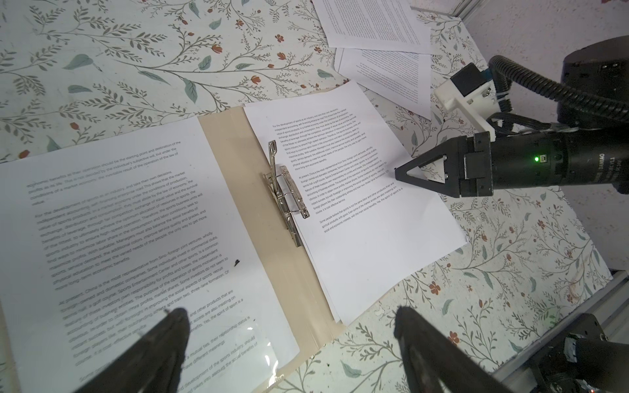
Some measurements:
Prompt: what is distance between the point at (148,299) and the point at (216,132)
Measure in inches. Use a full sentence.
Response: From the point at (148,299) to the point at (216,132) it is 7.7 inches.

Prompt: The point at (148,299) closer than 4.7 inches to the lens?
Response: no

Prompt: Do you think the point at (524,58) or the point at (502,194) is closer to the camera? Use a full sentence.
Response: In the depth comparison of the point at (524,58) and the point at (502,194), the closer one is the point at (502,194).

